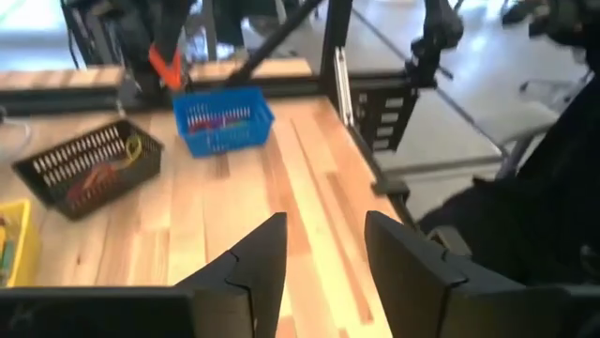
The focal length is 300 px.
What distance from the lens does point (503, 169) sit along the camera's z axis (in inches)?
35.61

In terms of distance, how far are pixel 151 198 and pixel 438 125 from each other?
2.125m

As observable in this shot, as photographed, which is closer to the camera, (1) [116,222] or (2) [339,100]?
(1) [116,222]

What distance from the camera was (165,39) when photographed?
0.325m

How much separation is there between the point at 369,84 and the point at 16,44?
123.96 inches

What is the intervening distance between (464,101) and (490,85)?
0.482m

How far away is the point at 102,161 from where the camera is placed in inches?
18.62

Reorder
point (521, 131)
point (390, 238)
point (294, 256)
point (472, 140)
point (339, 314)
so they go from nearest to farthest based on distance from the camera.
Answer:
1. point (390, 238)
2. point (339, 314)
3. point (294, 256)
4. point (521, 131)
5. point (472, 140)

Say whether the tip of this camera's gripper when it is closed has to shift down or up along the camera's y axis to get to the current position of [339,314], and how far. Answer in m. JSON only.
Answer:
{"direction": "down", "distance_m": 0.142}

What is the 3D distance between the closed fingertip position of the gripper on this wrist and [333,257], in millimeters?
299

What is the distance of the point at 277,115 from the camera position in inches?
24.10

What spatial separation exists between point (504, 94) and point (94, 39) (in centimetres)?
322.4

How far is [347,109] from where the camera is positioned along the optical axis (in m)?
0.613

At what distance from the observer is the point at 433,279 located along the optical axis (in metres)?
0.063

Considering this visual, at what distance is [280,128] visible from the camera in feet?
1.915

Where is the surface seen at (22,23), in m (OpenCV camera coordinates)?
(-2.552, -1.356, 2.749)

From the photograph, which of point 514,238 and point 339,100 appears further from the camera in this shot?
point 339,100

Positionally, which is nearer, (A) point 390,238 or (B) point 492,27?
(A) point 390,238

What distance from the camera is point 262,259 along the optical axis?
0.227ft

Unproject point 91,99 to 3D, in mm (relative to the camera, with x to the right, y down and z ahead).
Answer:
(-407, -141, 581)

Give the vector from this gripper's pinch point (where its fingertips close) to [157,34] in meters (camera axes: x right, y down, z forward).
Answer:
(-0.164, -0.166, 0.212)

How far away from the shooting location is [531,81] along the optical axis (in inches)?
110.00

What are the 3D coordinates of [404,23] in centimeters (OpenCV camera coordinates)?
(118.8, -171.0, 349.0)

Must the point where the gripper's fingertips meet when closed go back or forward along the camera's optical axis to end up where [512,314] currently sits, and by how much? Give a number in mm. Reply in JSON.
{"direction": "back", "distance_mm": 67}

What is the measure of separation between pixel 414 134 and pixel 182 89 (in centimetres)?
176.8

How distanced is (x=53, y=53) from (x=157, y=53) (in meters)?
2.899

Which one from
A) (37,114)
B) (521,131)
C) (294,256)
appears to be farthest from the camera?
(521,131)
